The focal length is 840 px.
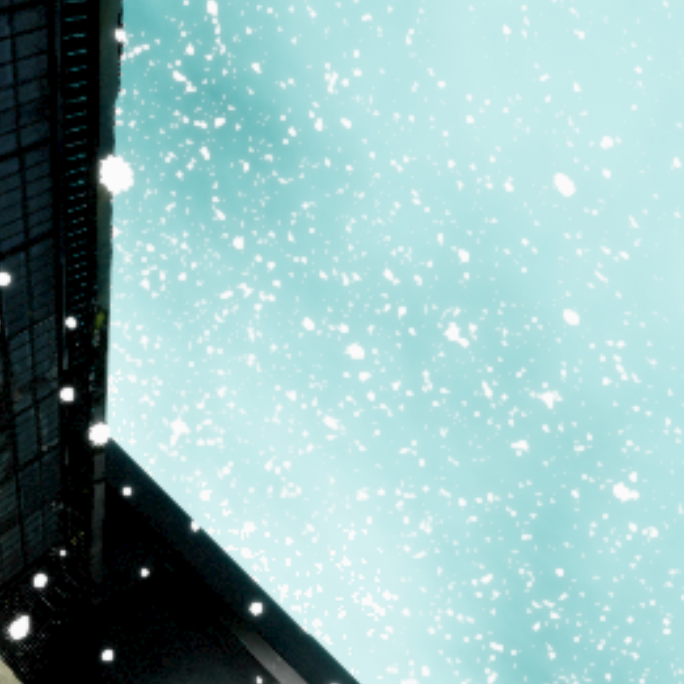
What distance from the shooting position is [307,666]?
17.4 metres

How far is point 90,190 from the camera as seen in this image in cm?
848

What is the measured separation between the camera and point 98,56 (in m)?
7.25

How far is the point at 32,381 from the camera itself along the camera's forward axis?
10.1 meters

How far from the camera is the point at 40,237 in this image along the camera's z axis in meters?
8.59

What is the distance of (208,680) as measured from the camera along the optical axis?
702 inches

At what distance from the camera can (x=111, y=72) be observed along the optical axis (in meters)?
7.43

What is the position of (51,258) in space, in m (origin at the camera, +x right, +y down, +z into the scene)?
(-3.12, -0.94, 8.94)

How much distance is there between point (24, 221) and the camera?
8261 mm

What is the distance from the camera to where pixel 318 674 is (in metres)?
17.3
